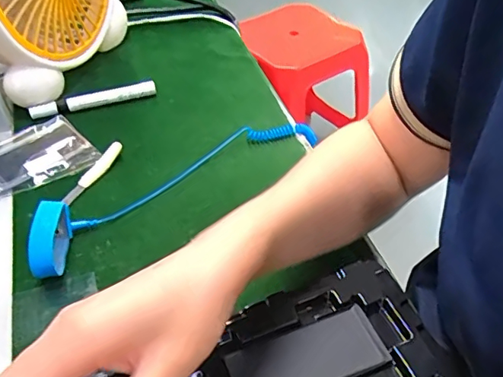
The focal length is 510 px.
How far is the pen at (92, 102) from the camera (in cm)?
58.3
